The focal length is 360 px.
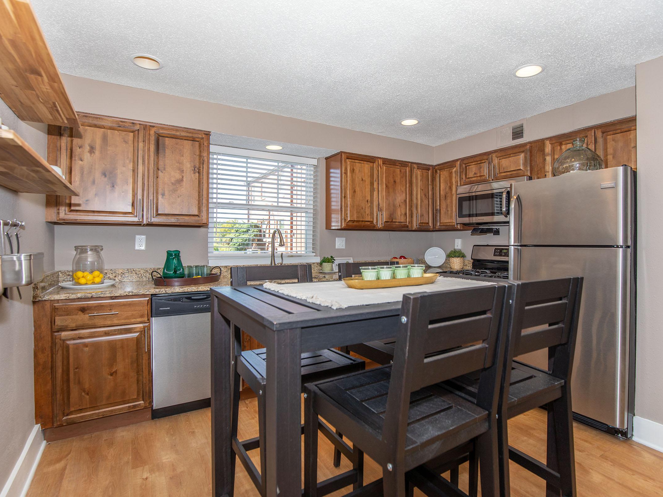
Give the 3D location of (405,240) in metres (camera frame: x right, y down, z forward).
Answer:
(0.90, -0.10, 4.44)

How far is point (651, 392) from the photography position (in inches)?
86.2

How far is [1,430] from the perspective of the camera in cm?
149

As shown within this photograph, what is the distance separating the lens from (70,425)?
7.07 feet

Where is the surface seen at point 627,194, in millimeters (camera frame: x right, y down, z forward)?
(1759, -323, 2198)

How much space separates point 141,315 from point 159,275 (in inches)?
25.6

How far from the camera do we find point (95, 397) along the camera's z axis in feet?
7.20

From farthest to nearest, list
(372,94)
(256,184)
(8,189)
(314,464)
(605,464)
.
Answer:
(256,184) > (372,94) > (605,464) > (8,189) > (314,464)

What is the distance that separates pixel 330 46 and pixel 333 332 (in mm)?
1806

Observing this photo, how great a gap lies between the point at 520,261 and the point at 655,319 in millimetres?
801

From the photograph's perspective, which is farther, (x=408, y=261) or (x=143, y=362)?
(x=408, y=261)

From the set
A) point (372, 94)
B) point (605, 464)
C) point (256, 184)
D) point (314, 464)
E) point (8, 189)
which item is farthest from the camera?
point (256, 184)

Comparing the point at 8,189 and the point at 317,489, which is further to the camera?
the point at 8,189

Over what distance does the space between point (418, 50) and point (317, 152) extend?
65.4 inches

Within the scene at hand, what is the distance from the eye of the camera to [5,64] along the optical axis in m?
1.25

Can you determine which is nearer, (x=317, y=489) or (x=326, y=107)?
(x=317, y=489)

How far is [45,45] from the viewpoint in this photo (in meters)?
1.13

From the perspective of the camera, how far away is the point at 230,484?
1.54 meters

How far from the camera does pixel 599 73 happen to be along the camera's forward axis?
2530 millimetres

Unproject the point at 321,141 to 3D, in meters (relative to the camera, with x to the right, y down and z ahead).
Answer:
(-0.11, -1.05, 3.53)

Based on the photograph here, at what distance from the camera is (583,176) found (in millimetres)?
2354

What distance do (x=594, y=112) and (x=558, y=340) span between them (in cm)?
240

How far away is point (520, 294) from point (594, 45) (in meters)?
1.90
